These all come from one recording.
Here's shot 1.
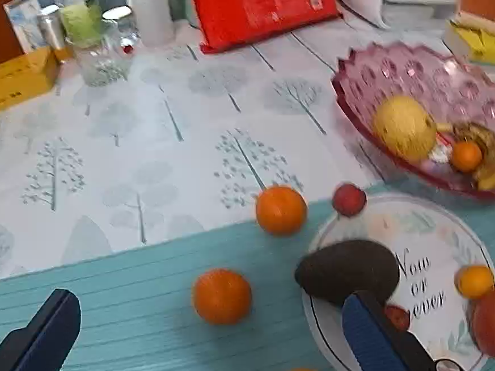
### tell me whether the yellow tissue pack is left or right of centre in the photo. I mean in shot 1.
left

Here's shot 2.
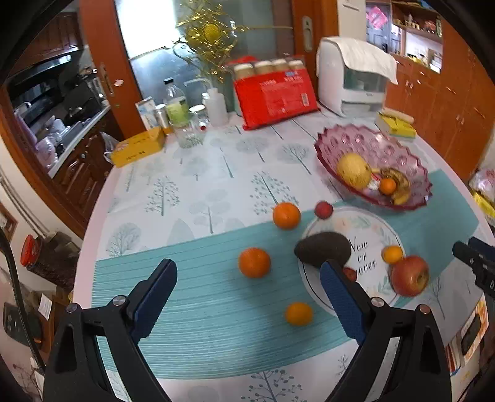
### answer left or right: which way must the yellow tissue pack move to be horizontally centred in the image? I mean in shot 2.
right

